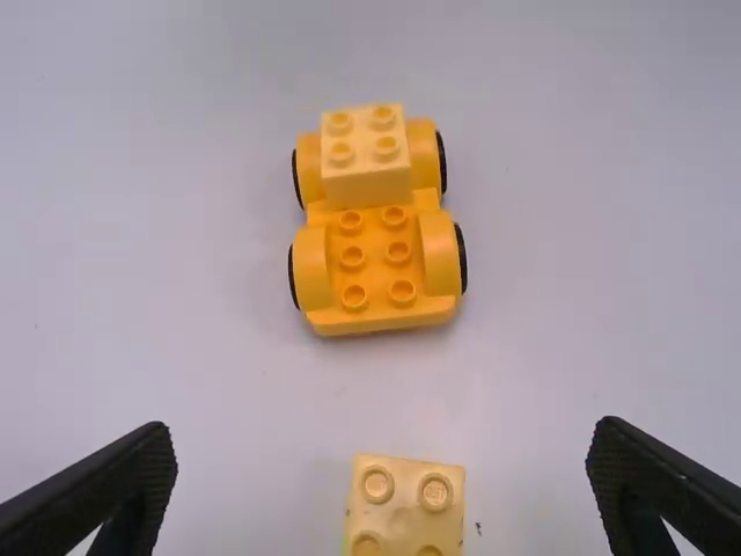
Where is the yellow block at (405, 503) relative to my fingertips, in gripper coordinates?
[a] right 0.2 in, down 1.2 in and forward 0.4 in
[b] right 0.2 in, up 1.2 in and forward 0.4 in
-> [a]
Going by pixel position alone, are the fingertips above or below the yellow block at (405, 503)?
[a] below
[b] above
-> [b]
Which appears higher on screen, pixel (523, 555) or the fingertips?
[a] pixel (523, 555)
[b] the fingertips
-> [b]
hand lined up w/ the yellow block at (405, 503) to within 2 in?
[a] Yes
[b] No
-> [a]
